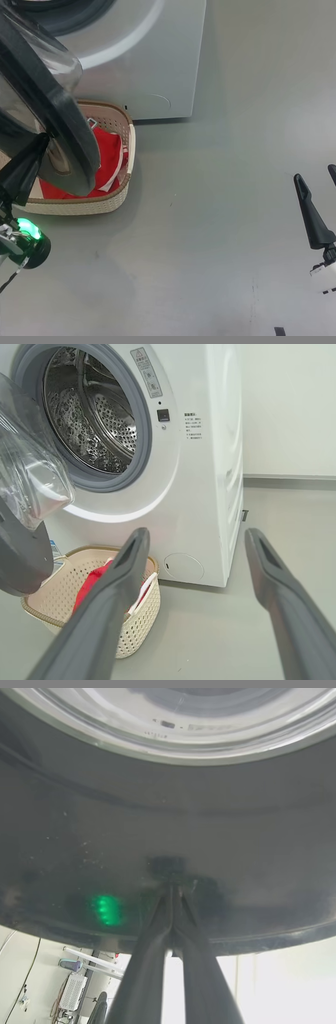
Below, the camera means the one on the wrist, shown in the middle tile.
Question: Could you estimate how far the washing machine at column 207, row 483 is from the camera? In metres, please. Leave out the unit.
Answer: 0.473

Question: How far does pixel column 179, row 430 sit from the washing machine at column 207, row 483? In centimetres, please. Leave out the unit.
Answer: 10.8

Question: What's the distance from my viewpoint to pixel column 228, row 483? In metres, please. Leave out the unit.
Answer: 0.587

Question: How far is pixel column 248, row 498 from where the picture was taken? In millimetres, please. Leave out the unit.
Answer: 1052

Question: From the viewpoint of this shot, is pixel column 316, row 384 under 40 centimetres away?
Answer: no

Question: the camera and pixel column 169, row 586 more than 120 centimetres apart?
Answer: no

